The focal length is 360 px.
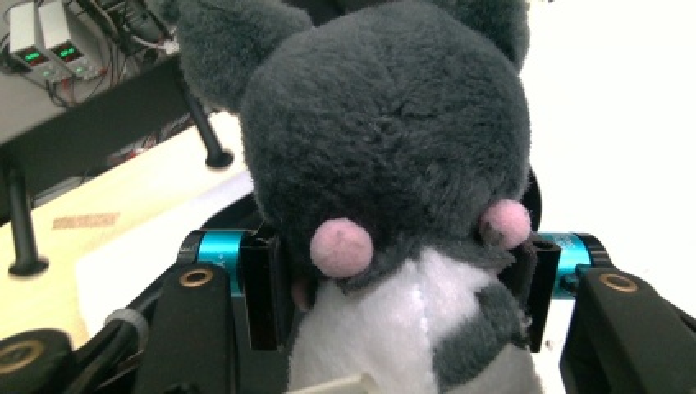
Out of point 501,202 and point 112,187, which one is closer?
point 501,202

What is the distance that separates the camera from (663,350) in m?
0.051

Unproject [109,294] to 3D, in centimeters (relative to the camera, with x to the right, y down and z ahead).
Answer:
(-19.3, 8.0, 28.7)

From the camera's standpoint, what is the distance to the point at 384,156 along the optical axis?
6.3 cm

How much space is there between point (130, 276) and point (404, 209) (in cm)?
30.3

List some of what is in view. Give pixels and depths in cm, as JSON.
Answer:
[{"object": "grey plush toy", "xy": [394, 155], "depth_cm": 6.3}]

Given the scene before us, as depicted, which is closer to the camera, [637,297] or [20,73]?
[637,297]

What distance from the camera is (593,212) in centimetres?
28.1

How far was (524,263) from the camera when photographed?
0.244 feet

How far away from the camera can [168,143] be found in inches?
13.97

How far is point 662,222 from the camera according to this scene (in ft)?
0.899

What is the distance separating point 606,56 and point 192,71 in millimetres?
403

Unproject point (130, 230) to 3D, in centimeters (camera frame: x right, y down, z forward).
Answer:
(-19.3, 3.1, 31.6)

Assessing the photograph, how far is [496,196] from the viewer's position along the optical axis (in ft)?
0.233

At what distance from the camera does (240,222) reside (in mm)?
290

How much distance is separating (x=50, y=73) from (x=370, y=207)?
1531 millimetres

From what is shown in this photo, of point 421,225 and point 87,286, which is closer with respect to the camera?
point 421,225
